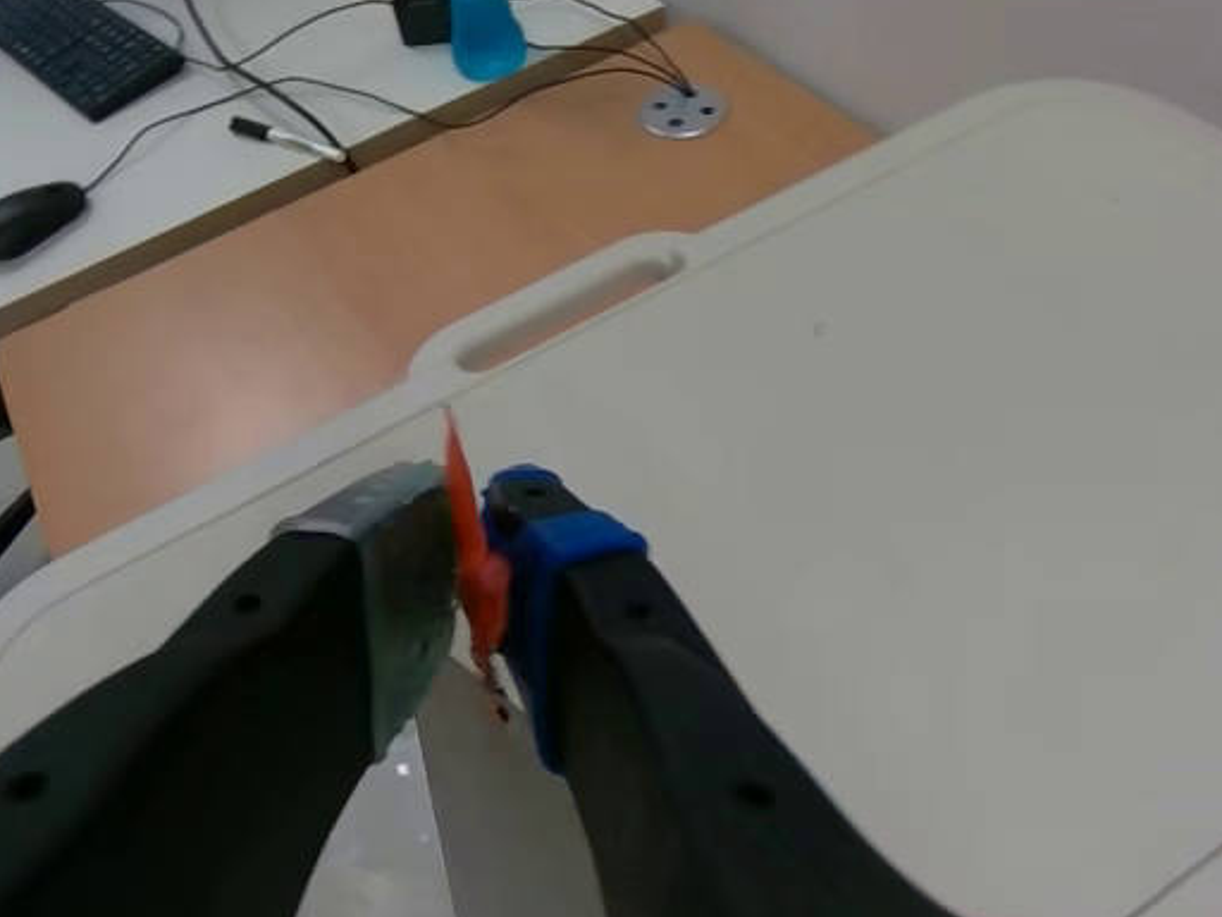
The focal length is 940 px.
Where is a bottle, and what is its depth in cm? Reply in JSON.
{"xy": [485, 29], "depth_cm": 84.4}
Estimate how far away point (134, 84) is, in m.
0.919
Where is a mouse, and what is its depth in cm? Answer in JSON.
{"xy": [29, 216], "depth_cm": 79.6}
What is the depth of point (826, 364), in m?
0.344
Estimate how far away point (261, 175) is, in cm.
81.8
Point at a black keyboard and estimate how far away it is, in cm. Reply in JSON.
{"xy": [99, 60], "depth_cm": 95.0}
